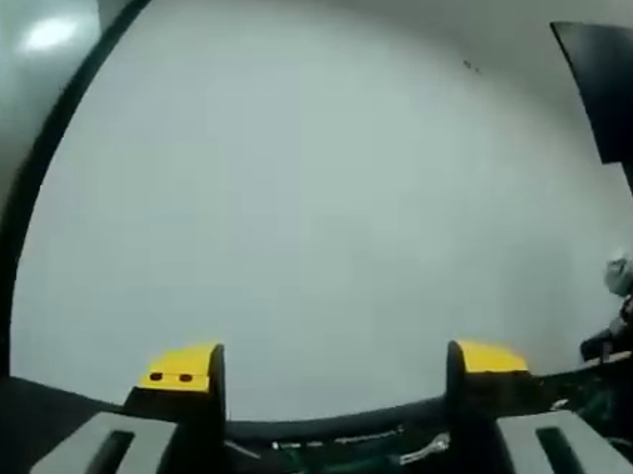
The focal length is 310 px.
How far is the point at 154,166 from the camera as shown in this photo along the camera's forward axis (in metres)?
0.690

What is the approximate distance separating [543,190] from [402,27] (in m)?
1.160

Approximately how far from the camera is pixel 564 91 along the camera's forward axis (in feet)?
5.571

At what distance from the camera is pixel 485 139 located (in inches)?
48.01

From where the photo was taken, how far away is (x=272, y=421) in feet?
1.892

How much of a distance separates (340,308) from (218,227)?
0.338 m

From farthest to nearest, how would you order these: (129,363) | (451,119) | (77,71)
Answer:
1. (451,119)
2. (77,71)
3. (129,363)

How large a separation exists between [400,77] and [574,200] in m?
1.305

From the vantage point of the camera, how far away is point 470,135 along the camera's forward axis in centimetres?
118.6

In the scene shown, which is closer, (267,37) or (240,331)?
(240,331)

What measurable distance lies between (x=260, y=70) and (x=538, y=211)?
132.1 centimetres

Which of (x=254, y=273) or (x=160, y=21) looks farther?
(x=160, y=21)

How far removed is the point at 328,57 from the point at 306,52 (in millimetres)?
93

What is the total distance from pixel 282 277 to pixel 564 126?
251.9 centimetres

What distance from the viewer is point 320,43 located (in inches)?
42.77

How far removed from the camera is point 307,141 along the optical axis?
87.2 cm

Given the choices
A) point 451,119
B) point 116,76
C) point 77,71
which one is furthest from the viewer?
point 451,119

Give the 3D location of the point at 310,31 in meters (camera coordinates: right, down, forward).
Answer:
(-0.033, -0.844, 1.101)

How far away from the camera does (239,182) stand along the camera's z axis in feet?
2.475

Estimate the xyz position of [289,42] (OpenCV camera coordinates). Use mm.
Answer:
(-110, -736, 1028)

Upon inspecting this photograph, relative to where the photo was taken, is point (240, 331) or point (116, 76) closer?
point (240, 331)

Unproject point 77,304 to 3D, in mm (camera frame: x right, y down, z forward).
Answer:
(-509, 157, 518)

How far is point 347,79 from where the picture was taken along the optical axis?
1046 mm
